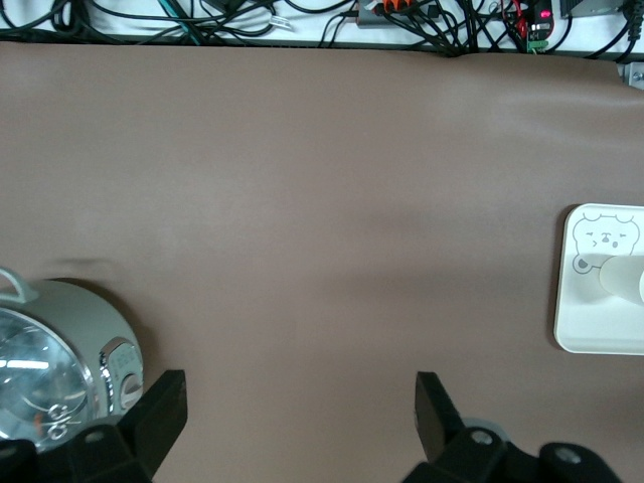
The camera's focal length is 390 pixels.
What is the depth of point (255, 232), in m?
0.550
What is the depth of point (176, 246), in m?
0.546
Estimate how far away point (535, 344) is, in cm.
58.1
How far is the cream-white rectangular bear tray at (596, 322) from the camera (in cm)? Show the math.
Physical size ≈ 22.2 cm
Opposite edges: (599, 204), (599, 353)
Size in the image = 353 - 204 = 149 px
Depth = focal length × physical size / size in the image = 390 × 22.2 / 149 = 58.1 cm
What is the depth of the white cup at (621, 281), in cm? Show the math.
Physical size ≈ 5.9 cm
Opposite edges: (621, 256), (621, 298)
Size in the image = 298 - 256 = 42 px
Depth = focal length × physical size / size in the image = 390 × 5.9 / 42 = 54.8 cm
